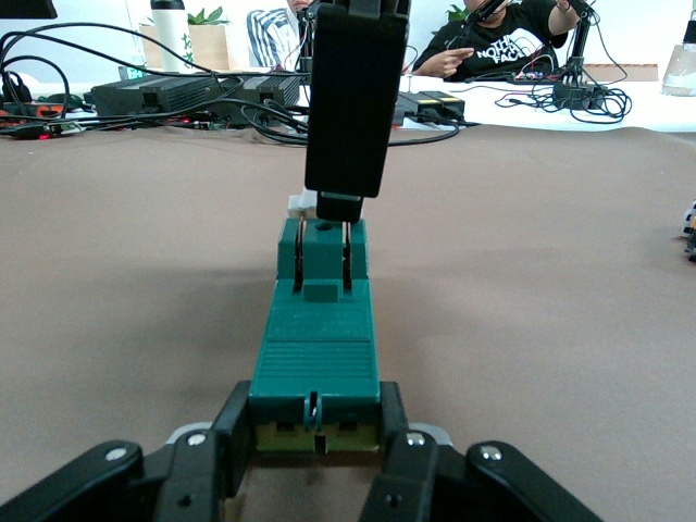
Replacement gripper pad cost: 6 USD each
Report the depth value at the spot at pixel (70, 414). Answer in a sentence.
Along the camera's viewing axis, the spot at pixel (70, 414) is 168mm out.

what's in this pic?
A black gripper is at a green switch-like device with a long black handle over a brown surface, with cables, black boxes and people at a white table behind.

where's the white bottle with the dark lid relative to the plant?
The bottle is next to the plant, on its left.

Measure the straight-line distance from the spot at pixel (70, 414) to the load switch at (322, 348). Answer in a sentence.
The real-world distance between the spot at pixel (70, 414) and the load switch at (322, 348) is approximately 107mm.

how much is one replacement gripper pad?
6 USD

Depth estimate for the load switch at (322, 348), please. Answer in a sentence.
The picture puts the load switch at (322, 348) at a depth of 156mm.

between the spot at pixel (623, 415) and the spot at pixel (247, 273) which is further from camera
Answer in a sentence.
Out of the spot at pixel (623, 415) and the spot at pixel (247, 273), the one further from the camera is the spot at pixel (247, 273).

